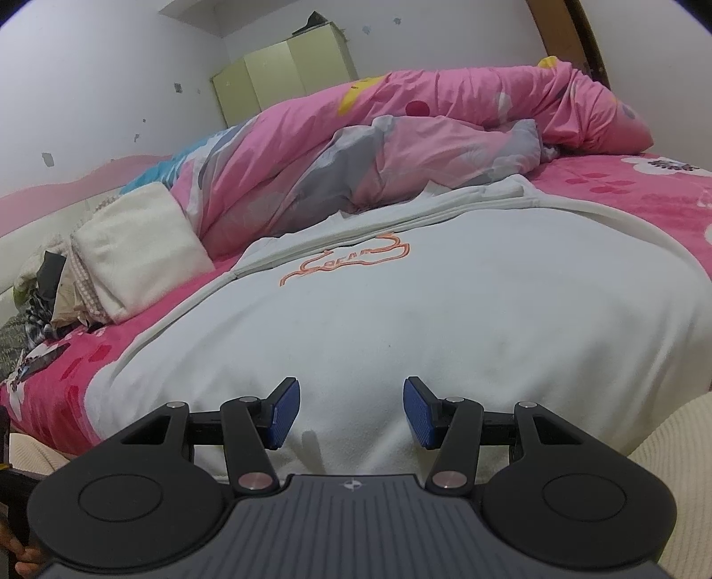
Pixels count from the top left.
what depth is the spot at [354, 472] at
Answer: Estimated at 15.4 cm.
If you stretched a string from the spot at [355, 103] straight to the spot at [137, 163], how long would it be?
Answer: Close to 144.8 cm.
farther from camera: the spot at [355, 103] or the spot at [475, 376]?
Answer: The spot at [355, 103] is deeper.
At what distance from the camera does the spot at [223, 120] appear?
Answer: Estimated at 218.4 cm.
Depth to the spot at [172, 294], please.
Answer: Approximately 49.6 cm.
